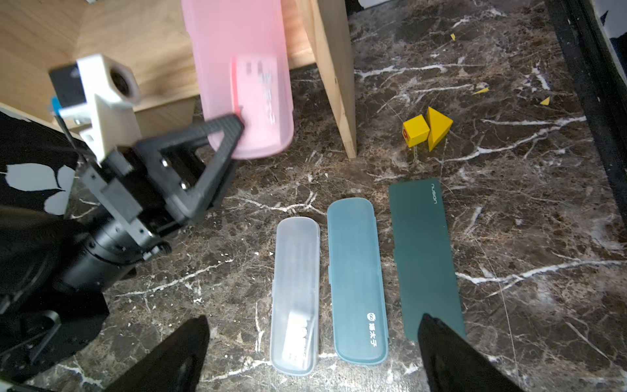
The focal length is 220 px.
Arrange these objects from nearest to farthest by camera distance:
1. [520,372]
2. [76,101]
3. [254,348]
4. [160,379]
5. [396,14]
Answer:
[160,379], [76,101], [520,372], [254,348], [396,14]

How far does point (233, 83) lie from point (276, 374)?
38.1 cm

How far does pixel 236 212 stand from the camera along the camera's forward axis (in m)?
0.434

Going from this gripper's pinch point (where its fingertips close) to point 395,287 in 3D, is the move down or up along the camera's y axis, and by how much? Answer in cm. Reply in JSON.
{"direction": "down", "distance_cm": 6.7}

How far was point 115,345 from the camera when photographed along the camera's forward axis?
17.63 inches

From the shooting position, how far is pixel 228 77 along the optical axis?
0.179m

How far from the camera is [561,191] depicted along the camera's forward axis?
0.938 ft

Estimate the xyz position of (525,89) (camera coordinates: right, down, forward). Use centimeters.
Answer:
(32.0, -15.6, 32.6)

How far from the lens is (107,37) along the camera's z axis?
1.018 ft

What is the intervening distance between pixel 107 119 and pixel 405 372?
0.412m

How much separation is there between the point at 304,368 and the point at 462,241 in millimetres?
287

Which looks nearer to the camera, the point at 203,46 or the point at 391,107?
the point at 203,46

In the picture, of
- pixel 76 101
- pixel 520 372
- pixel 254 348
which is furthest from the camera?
pixel 254 348

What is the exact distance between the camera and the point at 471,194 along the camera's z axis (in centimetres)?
31.6

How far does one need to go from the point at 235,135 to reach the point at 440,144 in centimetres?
31.8

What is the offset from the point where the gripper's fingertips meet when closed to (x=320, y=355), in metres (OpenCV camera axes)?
(0.015, 0.166, 0.236)

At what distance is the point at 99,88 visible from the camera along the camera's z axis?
162 millimetres

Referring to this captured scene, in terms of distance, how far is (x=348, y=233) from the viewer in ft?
1.136

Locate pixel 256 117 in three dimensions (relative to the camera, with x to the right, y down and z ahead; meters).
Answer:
(-0.043, -0.062, 0.174)

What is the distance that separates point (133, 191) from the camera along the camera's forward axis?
0.151 m

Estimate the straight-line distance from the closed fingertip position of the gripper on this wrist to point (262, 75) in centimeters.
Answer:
17.0

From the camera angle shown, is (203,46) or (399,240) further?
(399,240)

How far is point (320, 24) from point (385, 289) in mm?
310

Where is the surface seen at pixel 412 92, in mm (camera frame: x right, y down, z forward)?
(177, -174, 378)

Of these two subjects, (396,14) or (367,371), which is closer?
(367,371)

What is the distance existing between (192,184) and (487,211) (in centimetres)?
36.5

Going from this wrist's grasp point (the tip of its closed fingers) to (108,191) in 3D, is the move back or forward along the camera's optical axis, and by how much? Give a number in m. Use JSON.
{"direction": "forward", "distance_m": 0.054}
